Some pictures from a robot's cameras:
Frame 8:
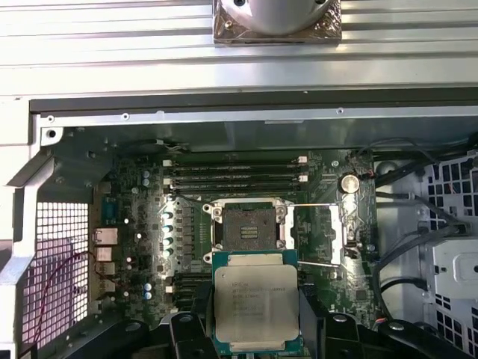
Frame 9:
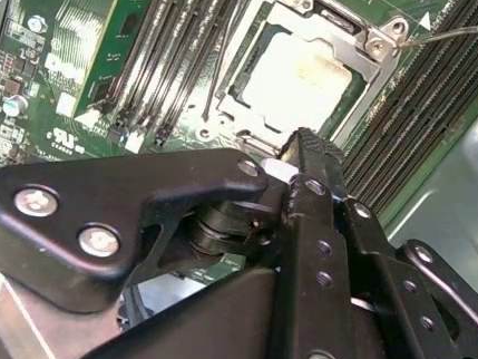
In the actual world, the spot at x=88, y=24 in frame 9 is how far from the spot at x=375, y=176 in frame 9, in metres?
Around 0.164 meters, point to point.
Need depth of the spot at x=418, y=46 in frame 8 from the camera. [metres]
Roughly 0.362 meters.
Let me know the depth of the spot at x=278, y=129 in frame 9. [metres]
Around 0.225 meters.
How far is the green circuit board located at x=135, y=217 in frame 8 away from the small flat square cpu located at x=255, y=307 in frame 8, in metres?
0.222 meters
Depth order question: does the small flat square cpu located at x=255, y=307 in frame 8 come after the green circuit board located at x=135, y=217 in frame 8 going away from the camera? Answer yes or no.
no
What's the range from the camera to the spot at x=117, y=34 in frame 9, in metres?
That's 0.193 meters.
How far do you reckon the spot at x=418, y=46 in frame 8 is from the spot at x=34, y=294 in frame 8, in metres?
Straight line: 0.474 meters.
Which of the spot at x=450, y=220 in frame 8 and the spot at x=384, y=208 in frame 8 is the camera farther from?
It's the spot at x=384, y=208 in frame 8.
